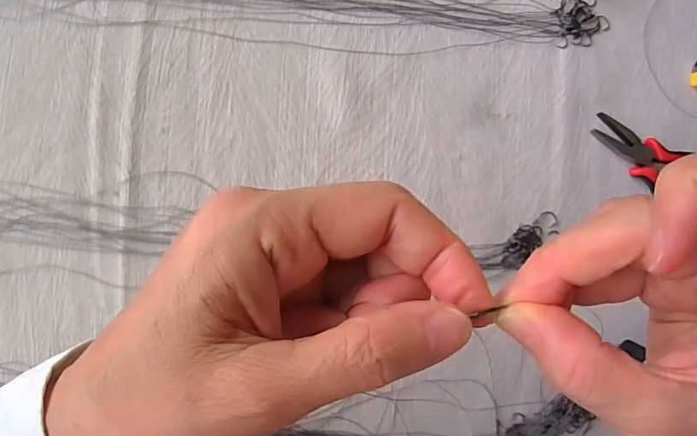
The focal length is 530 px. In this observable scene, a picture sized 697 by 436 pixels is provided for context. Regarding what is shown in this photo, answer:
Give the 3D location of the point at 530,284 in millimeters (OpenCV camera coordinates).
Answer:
(46, 17, 127)

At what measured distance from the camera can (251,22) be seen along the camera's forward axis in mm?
257

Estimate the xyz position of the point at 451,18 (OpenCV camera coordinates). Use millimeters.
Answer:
(54, -108, 266)

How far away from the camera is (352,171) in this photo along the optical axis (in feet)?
0.87

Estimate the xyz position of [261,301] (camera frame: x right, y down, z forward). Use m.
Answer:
(-0.020, 0.019, 0.120)

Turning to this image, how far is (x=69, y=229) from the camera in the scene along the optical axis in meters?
0.25

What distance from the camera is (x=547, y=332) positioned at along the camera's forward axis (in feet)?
0.40

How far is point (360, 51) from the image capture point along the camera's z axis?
0.26m

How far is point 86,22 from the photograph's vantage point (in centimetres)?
24.8

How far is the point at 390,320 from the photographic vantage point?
118 millimetres

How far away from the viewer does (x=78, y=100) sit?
0.25 m

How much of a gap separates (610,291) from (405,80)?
16.3 centimetres

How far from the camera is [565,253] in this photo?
0.402 ft
